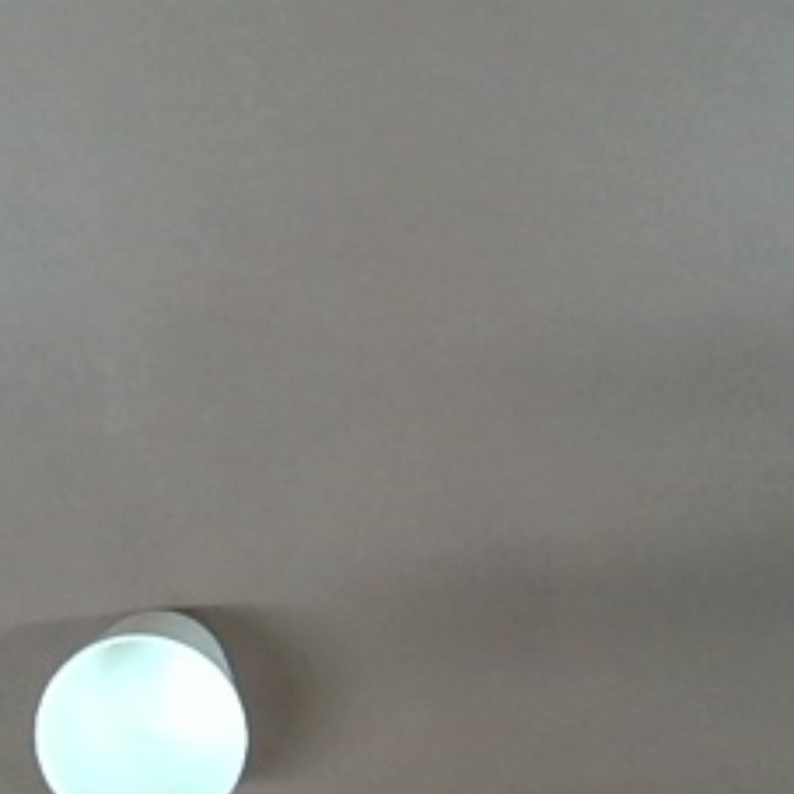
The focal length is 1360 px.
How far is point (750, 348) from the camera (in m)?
0.552
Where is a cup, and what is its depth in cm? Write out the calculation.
Location: (138, 725)
Opposite edges: (39, 762), (238, 696)
Size in pixels = √((238 - 39)² + (762 - 696)²) = 210 px
Actual size ≈ 7.8 cm
Distance = focal length · actual size / size in pixels = 1360 · 7.8 / 210 = 50.5 cm
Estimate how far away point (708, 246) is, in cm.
54.5
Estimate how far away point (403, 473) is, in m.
0.560
